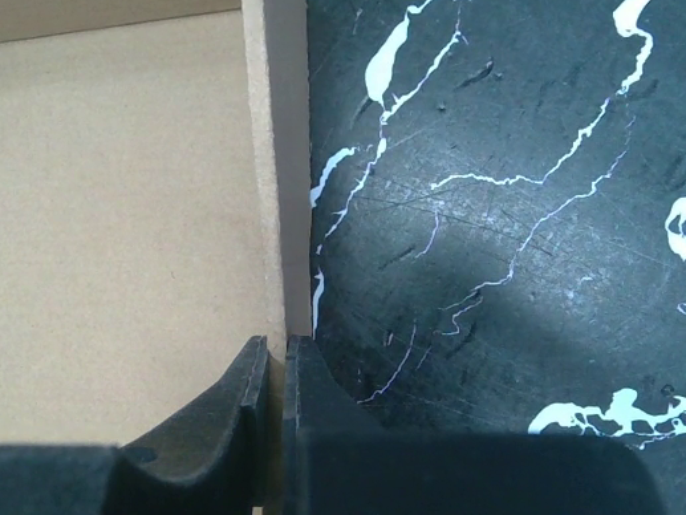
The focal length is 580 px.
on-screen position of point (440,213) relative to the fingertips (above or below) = above
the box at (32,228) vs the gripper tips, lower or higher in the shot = higher
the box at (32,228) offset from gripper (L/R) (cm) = 9.1 to the left
